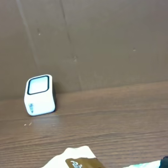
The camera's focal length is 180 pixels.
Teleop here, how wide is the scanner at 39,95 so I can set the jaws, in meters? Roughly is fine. 0.09 meters
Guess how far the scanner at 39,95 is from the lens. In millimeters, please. 537 millimeters from the camera.
